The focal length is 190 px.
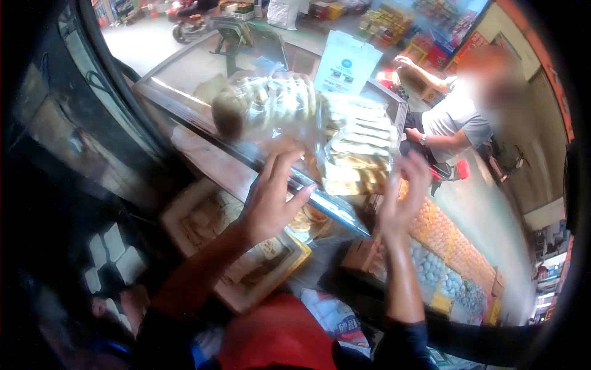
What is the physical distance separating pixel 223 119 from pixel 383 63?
2.91 m

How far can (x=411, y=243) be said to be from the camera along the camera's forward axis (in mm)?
842

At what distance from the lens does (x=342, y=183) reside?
33.0 cm

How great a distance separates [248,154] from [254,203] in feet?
0.42

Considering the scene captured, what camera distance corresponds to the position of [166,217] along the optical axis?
0.71m

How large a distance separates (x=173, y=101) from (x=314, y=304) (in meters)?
1.27

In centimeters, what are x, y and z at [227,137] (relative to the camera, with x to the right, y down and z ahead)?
(-12.7, -10.0, 35.4)

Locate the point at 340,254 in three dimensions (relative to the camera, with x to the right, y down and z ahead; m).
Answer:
(0.367, 0.494, 1.319)

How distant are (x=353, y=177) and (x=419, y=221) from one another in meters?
0.89

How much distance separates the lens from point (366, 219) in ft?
1.18

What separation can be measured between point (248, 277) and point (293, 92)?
2.803 ft

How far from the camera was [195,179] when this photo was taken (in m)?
0.77

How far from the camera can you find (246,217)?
0.27 m

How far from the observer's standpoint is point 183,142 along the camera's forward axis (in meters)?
0.67

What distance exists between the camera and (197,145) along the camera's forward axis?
70.2 cm

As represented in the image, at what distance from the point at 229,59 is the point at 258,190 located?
2.629 feet

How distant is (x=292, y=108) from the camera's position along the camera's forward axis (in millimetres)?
336

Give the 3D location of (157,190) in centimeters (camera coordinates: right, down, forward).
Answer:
(-55.1, 1.2, 64.3)
